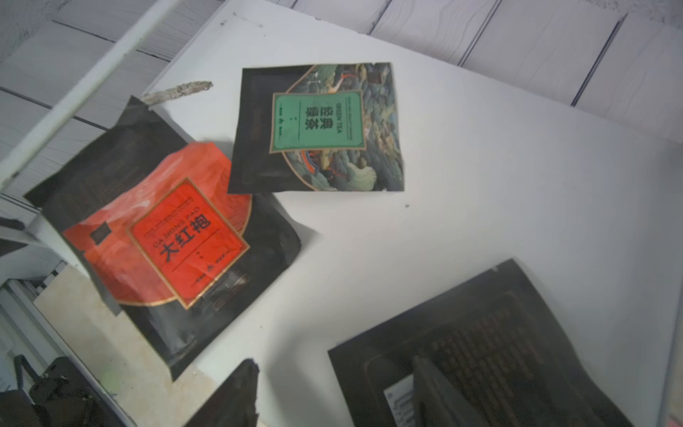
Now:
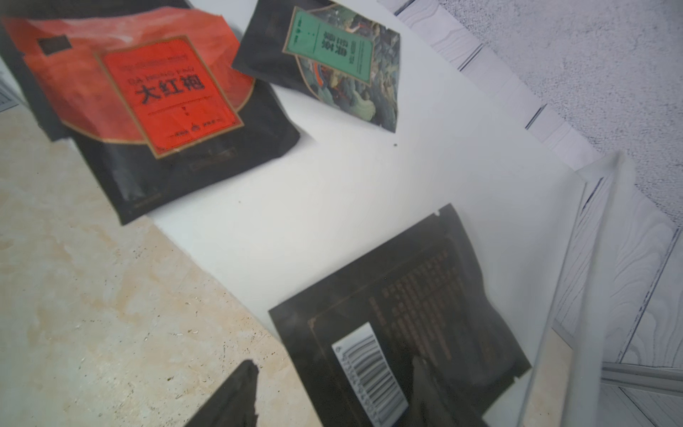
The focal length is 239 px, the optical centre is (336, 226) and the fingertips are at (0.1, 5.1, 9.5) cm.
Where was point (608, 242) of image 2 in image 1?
out of view
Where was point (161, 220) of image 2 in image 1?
[202, 364]
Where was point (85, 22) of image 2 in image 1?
[116, 203]
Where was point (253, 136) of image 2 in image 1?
[260, 254]
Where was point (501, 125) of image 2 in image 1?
[543, 122]
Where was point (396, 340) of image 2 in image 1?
out of view
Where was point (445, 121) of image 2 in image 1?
[464, 149]
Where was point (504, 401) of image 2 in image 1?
out of view
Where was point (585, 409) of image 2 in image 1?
out of view
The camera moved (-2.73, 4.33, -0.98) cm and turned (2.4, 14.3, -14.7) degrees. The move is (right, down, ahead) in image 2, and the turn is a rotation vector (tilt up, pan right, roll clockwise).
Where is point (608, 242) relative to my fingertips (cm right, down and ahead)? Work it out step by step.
In image 1: out of view, so can't triangulate
Depth ≈ 11.4 cm
Right of the camera = (x − centre x) × depth / focal length = (608 − 336) × 11.4 / 239 = 13.0 cm
Down from the camera = (y − centre y) × depth / focal length = (242 − 226) × 11.4 / 239 = 0.8 cm
Offset = (right, down, depth) − fingertips = (13.0, 0.8, 11.4) − (0.1, 5.1, 9.5) = (12.9, -4.3, 1.9) cm
Between the fingers? no
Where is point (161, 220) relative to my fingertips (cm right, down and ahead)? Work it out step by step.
In image 1: (202, 364)
Lens distortion: small, but non-square pixels can throw off triangulation
Depth ≈ 9.3 cm
Right of the camera = (x − centre x) × depth / focal length = (161 − 336) × 9.3 / 239 = -6.8 cm
Down from the camera = (y − centre y) × depth / focal length = (220 − 226) × 9.3 / 239 = -0.2 cm
Offset = (right, down, depth) − fingertips = (-6.8, -0.2, 9.3) − (0.1, 5.1, 9.5) = (-6.9, -5.3, -0.2) cm
Between the fingers? no
